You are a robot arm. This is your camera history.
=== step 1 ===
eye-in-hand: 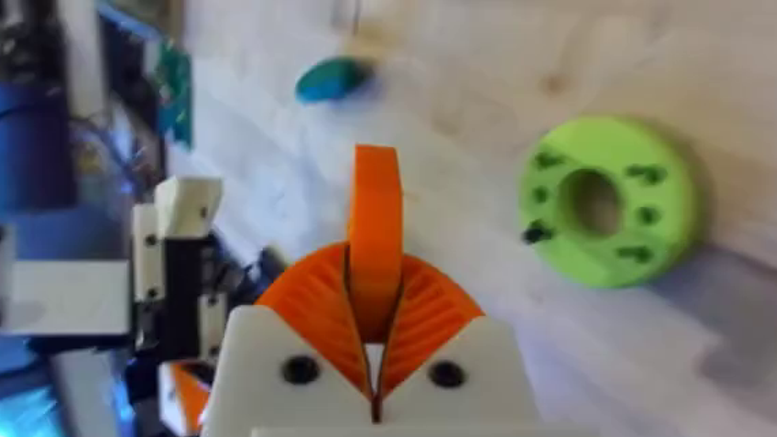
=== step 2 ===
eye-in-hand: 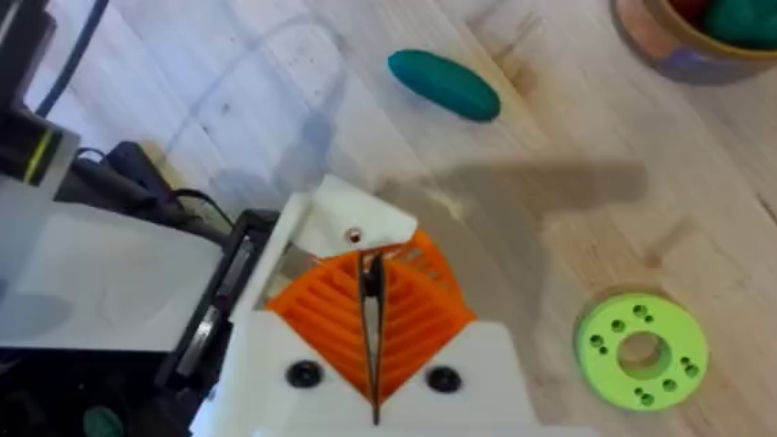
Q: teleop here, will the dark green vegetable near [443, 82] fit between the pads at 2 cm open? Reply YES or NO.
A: NO
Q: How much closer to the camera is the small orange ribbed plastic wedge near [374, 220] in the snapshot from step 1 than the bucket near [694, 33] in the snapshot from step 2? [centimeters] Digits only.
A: 11.4
